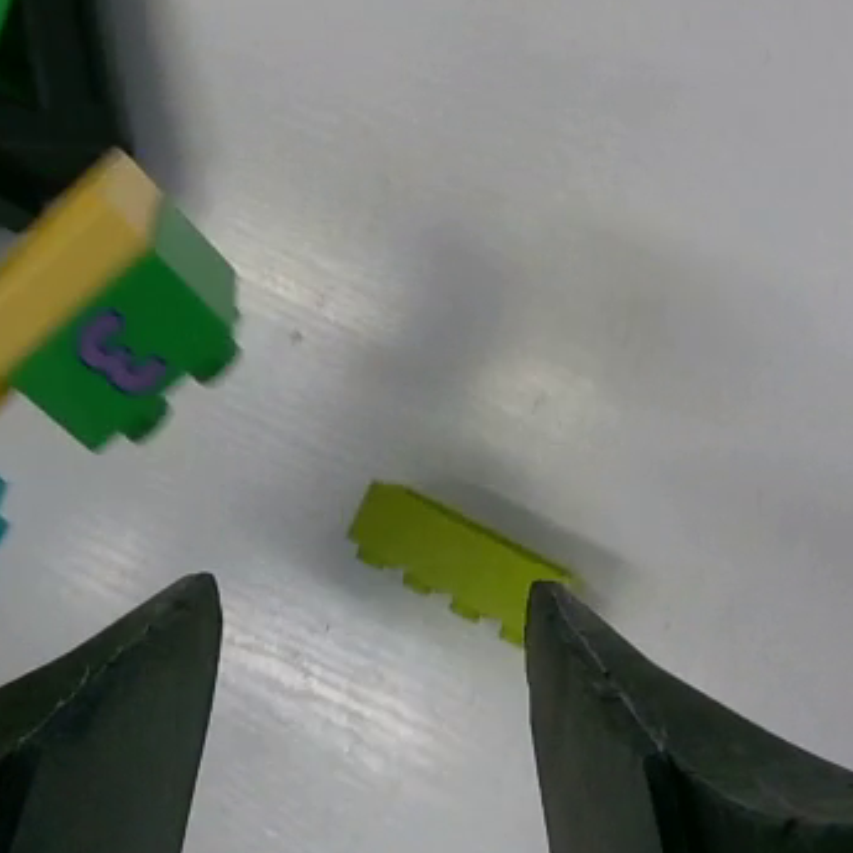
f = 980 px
The gripper tips — how far from the lime green brick at x=401, y=527 (millimetres)? Reply in plain English.
Around 128 millimeters, I'd say.
